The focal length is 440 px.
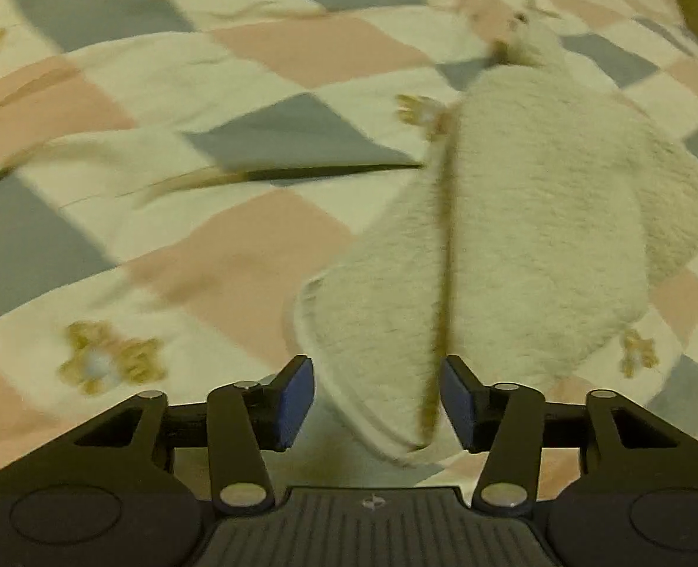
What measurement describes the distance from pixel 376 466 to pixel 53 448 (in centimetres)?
21.8

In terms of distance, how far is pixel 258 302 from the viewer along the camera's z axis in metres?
0.266

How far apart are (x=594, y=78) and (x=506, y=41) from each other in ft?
0.525

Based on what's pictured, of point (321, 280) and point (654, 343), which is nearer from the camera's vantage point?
point (321, 280)

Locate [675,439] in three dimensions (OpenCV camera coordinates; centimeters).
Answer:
(6.3, 3.1, 6.5)

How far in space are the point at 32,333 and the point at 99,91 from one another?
19.8cm

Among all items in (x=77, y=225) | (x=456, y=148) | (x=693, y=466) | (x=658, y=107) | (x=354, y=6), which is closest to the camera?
(x=693, y=466)

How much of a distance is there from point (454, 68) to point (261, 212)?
264mm

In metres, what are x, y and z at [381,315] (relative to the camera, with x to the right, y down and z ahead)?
(0.021, 0.021, 0.280)

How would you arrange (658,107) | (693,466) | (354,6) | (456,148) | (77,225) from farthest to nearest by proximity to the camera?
1. (658,107)
2. (354,6)
3. (456,148)
4. (77,225)
5. (693,466)

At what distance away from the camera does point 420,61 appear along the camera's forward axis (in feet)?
1.275

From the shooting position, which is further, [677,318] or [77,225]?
[677,318]

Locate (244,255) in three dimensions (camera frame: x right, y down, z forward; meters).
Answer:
(-0.066, -0.017, 0.274)

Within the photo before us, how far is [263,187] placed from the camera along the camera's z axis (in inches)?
11.57

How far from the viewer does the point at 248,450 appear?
76mm

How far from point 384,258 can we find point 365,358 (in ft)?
0.227

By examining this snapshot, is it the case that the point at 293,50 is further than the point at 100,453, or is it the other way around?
the point at 293,50

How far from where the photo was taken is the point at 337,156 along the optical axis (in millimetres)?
323

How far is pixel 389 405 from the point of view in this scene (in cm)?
26.2

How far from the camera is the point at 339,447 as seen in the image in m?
0.254

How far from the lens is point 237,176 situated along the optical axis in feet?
0.971

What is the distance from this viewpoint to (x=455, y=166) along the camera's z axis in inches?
12.85

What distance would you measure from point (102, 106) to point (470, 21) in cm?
41.0
